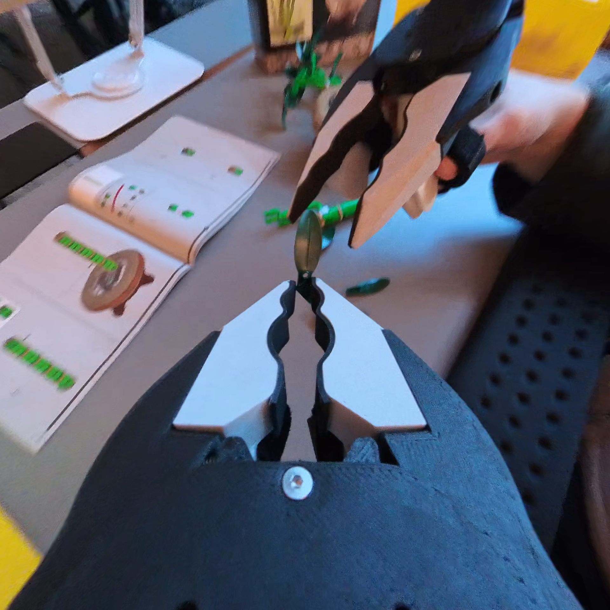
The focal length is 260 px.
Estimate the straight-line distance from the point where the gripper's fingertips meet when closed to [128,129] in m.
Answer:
0.396

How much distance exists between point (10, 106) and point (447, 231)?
2.052 ft

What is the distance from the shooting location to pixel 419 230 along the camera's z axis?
0.295m

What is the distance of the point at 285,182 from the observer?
12.64 inches

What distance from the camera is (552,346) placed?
22.3 cm

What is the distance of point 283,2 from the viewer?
345 mm

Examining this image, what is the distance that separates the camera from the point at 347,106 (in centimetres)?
17.3

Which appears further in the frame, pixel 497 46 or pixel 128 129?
pixel 128 129

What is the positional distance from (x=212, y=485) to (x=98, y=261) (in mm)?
303

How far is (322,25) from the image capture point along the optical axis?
1.234 ft

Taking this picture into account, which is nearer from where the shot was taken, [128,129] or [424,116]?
[424,116]

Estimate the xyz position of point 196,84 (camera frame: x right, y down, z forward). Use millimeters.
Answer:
(-171, -346, 401)

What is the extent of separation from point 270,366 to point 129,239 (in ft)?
0.916

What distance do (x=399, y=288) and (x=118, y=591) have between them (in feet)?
0.875

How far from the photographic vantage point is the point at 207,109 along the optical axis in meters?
0.373

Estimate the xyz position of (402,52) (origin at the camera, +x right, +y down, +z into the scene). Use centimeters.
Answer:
(5.9, -15.4, 15.6)

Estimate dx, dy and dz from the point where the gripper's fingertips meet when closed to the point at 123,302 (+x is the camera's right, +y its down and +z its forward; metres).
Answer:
(-0.177, 0.012, 0.098)

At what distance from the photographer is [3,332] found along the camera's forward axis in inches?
9.38

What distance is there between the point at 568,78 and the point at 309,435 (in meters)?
0.582

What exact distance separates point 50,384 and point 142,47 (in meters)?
0.505

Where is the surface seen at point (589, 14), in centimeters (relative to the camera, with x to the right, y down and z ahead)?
(34.3, -35.1, 30.9)

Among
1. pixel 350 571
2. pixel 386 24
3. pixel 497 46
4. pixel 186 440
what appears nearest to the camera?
pixel 350 571

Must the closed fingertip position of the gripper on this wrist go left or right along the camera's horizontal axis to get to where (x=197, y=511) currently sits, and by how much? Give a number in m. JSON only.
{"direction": "left", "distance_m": 0.019}

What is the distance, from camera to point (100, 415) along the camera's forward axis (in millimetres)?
213

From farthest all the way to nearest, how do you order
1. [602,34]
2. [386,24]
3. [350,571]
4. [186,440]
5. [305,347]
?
[386,24] → [602,34] → [305,347] → [186,440] → [350,571]

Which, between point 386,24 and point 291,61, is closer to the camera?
point 291,61

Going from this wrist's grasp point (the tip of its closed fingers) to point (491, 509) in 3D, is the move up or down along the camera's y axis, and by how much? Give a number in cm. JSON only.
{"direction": "down", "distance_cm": 5.4}
